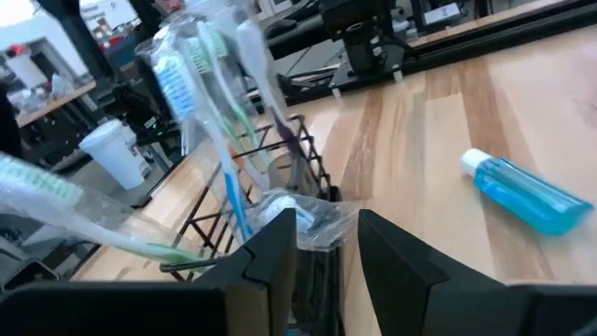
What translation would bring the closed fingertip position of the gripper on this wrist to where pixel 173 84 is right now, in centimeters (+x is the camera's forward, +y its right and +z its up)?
(4.2, -7.3, 6.1)

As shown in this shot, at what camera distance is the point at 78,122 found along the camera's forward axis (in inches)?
126.49

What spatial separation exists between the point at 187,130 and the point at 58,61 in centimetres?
405.5

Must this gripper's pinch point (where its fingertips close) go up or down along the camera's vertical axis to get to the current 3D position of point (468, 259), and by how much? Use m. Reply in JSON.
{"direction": "down", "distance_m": 0.044}

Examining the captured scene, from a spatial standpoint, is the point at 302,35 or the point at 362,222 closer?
the point at 362,222

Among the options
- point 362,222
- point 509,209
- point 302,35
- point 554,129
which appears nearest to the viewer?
point 362,222

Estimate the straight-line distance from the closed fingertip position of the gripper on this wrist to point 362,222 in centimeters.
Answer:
1.5

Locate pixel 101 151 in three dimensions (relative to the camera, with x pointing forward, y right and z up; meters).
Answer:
(2.688, -1.764, 0.157)

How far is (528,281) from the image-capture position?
182 mm

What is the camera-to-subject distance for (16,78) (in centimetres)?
253.7

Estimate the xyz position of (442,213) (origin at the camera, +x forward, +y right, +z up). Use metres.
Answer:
(0.247, 0.118, -0.036)

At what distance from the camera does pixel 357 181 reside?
1.071 feet

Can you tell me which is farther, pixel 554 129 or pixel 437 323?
pixel 554 129

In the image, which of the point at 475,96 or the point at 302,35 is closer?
the point at 475,96

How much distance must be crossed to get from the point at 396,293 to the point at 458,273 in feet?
0.055

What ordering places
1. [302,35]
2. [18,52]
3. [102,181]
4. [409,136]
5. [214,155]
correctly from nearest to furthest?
1. [214,155]
2. [409,136]
3. [302,35]
4. [18,52]
5. [102,181]

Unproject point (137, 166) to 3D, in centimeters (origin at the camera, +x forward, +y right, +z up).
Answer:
(292.4, -156.0, 2.6)

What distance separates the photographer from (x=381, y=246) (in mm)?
81

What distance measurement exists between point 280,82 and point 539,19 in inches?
16.60

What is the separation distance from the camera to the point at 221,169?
172 mm

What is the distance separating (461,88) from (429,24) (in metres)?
3.065

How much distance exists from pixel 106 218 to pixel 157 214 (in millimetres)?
351

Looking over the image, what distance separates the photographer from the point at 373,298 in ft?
0.291

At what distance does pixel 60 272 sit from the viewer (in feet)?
1.326

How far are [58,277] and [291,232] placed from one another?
1.505 ft

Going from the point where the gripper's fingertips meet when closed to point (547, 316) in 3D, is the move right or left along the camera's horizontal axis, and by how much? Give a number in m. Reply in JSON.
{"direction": "right", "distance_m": 0.019}

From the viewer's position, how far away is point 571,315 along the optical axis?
1.41 inches
